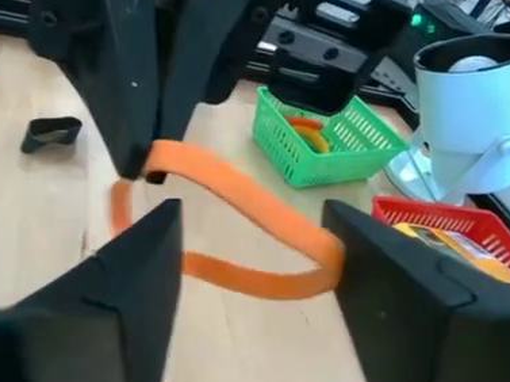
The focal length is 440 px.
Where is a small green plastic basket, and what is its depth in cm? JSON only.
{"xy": [352, 164], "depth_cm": 45.8}
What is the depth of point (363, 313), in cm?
8.5
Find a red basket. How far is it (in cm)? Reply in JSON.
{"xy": [476, 222], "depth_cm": 43.4}
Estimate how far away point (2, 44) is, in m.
0.48
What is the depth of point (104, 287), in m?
0.06
